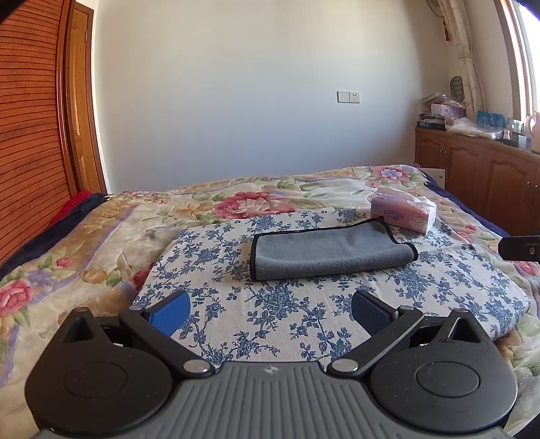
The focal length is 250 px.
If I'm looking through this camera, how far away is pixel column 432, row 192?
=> It's about 32.6 in away.
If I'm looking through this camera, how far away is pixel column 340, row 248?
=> It's about 18.2 in away.
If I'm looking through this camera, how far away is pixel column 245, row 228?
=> It's about 24.1 in away.
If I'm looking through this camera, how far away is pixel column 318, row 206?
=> It's about 30.9 in away.
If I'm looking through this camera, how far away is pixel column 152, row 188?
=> It's about 69.8 in away.
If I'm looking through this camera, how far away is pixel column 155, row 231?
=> It's about 26.1 in away.
